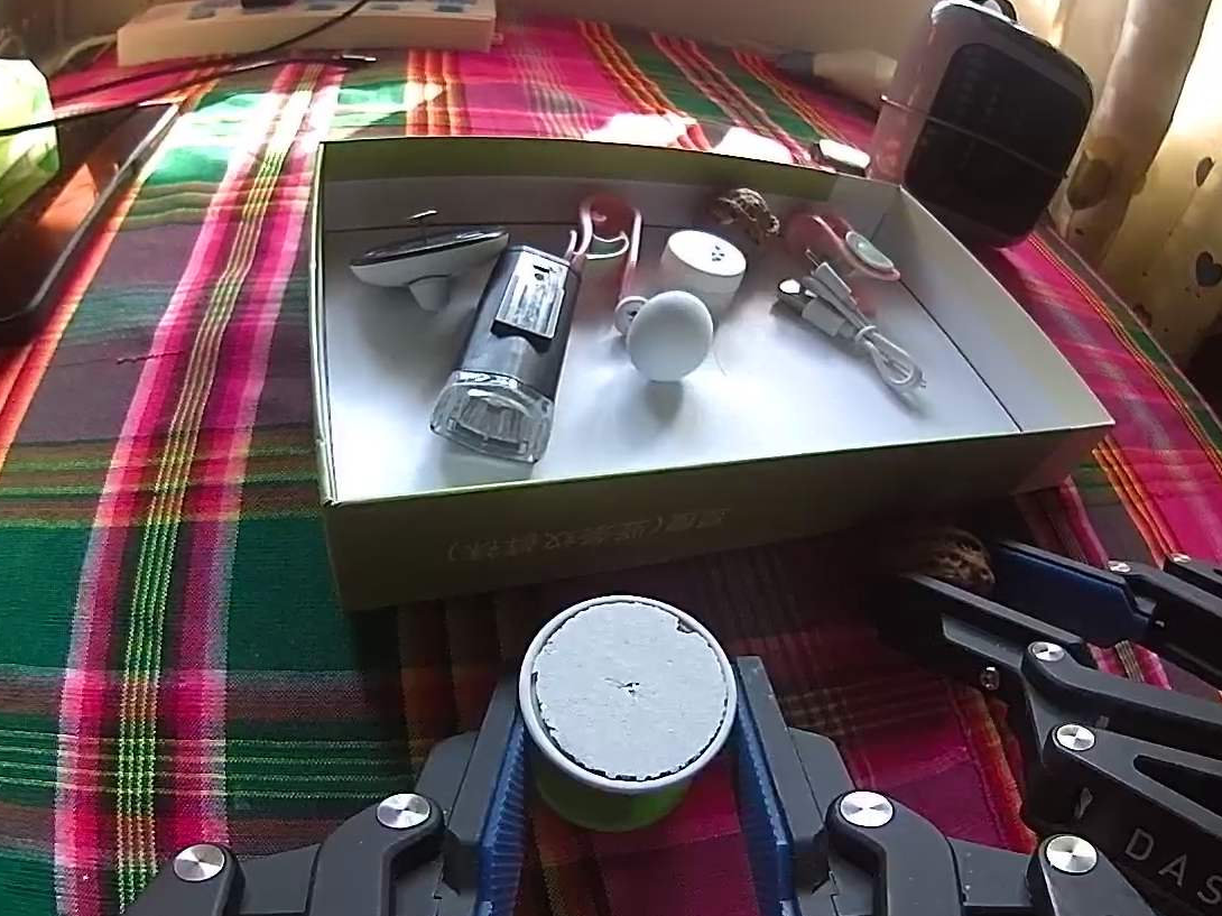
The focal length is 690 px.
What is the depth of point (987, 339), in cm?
24.5
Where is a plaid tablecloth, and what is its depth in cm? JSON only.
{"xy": [70, 637], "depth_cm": 10.9}
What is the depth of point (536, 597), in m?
0.147
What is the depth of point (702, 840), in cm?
12.2
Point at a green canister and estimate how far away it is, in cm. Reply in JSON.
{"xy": [625, 728], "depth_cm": 10.2}
